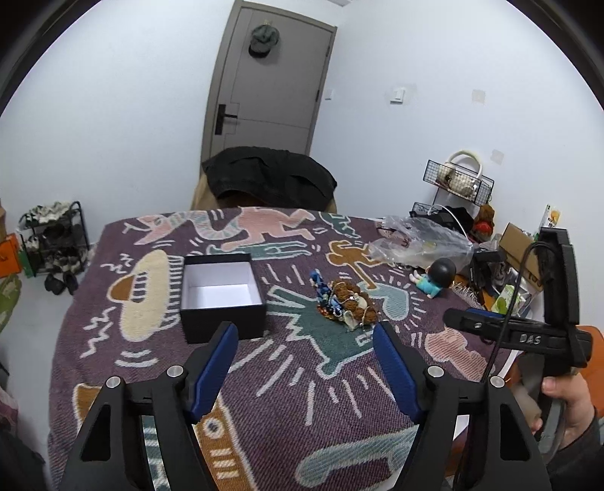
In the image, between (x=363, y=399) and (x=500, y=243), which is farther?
(x=500, y=243)

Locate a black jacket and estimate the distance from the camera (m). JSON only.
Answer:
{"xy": [268, 178], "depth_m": 0.760}

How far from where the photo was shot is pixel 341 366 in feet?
0.887

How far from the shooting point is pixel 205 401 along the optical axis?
0.223ft

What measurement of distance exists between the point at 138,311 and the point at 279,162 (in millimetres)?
681

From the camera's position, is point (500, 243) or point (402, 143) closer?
point (500, 243)

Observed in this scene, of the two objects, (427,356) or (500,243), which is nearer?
(427,356)

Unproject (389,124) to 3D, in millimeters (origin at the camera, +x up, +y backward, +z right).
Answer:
(768, -1066, 472)

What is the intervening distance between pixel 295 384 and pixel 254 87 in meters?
1.811

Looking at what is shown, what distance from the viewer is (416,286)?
46.8 centimetres

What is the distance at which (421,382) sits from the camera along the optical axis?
66 millimetres

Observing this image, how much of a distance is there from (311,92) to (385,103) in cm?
77.1

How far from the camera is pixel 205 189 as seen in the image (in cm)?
67.7

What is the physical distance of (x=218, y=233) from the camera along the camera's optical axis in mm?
504

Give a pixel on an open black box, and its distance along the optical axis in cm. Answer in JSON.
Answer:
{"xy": [221, 293], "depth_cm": 34.4}

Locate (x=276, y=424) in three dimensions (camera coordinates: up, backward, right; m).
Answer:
(-0.165, -0.195, -0.028)

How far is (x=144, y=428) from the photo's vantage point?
0.145 m

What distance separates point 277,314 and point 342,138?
4.842ft

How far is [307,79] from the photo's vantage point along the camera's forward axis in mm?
1430
